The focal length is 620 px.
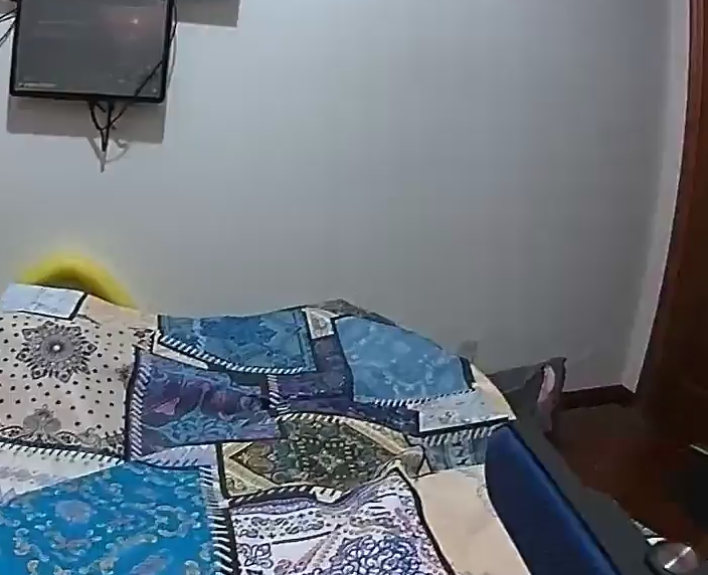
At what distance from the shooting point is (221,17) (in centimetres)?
148.3

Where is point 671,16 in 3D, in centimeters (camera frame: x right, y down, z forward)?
(131.1, -101.5, 205.2)

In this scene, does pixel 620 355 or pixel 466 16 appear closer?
pixel 466 16

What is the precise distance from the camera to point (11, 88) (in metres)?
1.281

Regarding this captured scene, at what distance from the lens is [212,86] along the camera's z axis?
1524mm

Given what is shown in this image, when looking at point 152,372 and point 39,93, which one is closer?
point 152,372

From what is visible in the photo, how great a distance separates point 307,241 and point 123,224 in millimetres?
512

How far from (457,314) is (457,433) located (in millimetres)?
1192

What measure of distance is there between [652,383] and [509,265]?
82.2 cm

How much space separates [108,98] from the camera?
54.38 inches

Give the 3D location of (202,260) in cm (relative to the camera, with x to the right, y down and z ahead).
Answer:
(-40.9, -7.2, 164.1)

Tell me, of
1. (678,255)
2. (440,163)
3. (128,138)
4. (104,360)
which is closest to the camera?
(104,360)

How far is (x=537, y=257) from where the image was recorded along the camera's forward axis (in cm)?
205.1

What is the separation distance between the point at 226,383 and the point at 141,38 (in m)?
0.956

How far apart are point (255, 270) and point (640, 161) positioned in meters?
1.490

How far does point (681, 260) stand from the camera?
2085 millimetres

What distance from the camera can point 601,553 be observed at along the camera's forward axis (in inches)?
3.27

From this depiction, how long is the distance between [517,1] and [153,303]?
1453mm

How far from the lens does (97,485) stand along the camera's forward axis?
516 millimetres

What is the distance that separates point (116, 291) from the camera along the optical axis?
5.141ft

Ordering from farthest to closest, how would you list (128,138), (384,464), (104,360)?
1. (128,138)
2. (104,360)
3. (384,464)

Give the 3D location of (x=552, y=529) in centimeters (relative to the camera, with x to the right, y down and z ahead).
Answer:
(3.5, 4.1, 9.6)
